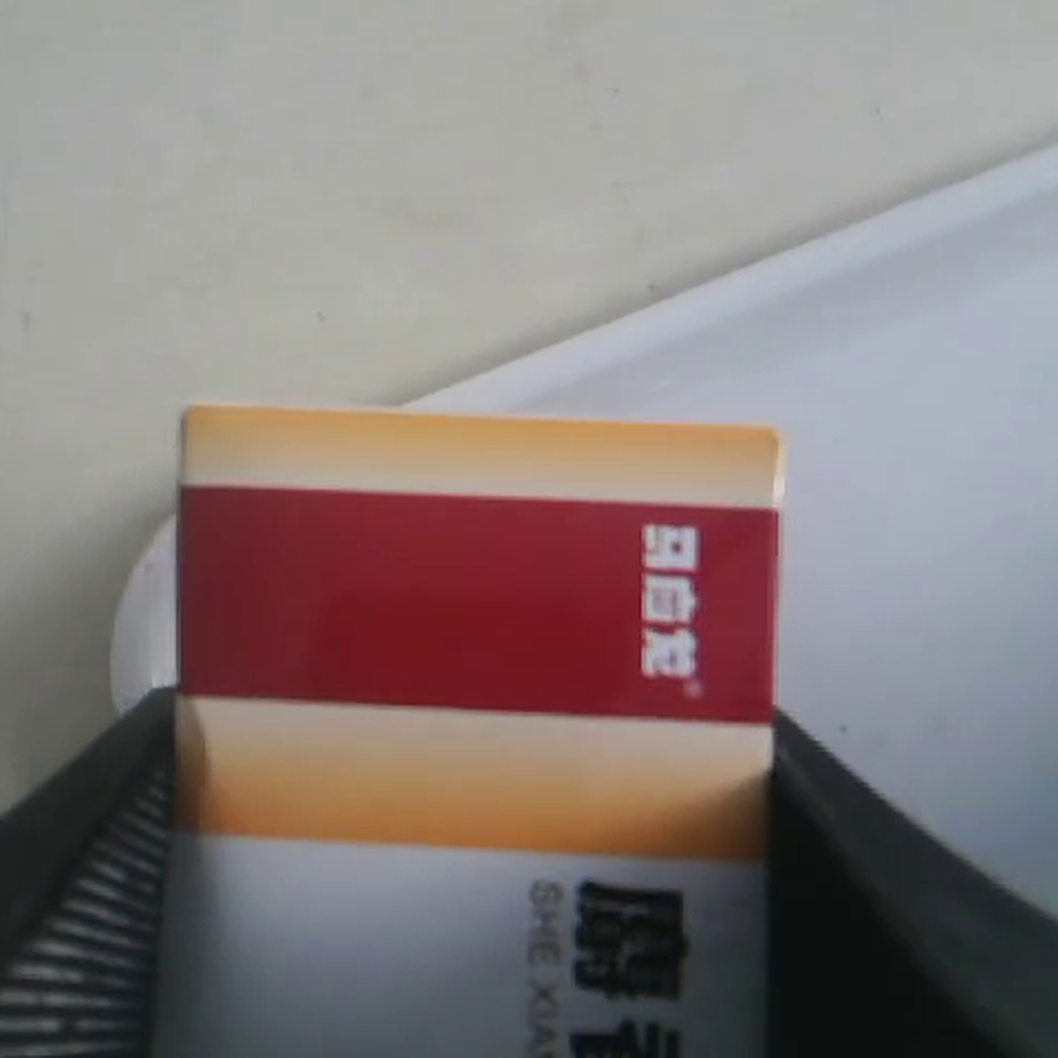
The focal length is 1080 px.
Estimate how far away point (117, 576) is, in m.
0.186
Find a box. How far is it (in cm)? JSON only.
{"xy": [479, 640], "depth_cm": 10.2}
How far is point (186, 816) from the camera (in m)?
0.103
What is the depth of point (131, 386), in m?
0.188
